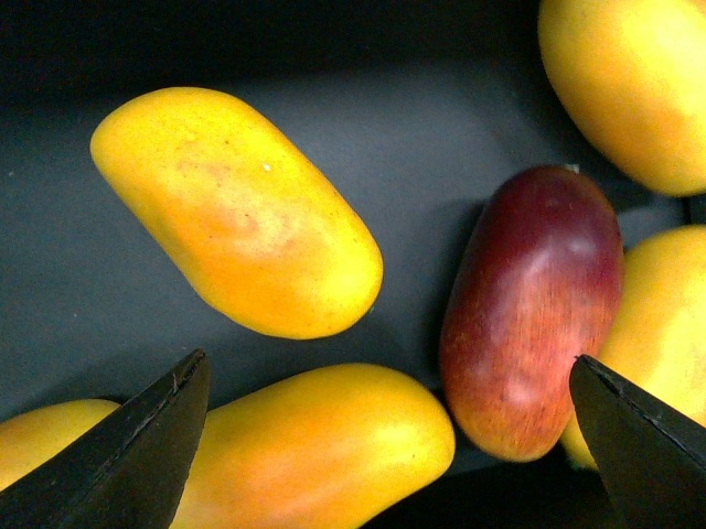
What distance is the yellow-orange mango @ (320, 440) from the camera at? Tell me briefly.
Roughly 6.0 in.
The yellow-orange mango @ (320, 440) to the spot at (84, 337), how far? Tell me briefly.
Around 4.5 in.
Depth to the spot at (84, 337), please. Tell me briefly.
Approximately 7.3 in.
From the camera's point of view, is the spot at (687, 235) or the spot at (507, 308) farther away? Tell me briefly.
Farther: the spot at (687, 235)
Estimate the camera's range to the spot at (47, 351). Tell me briefly.
About 7.3 in from the camera.
